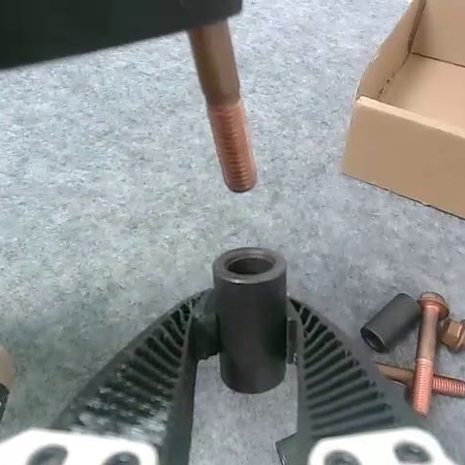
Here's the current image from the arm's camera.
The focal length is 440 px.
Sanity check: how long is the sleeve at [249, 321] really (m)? It comes to about 0.042 metres.
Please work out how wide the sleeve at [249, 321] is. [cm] 1.8 centimetres or so.
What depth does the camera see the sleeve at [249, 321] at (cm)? Approximately 11.4 centimetres.
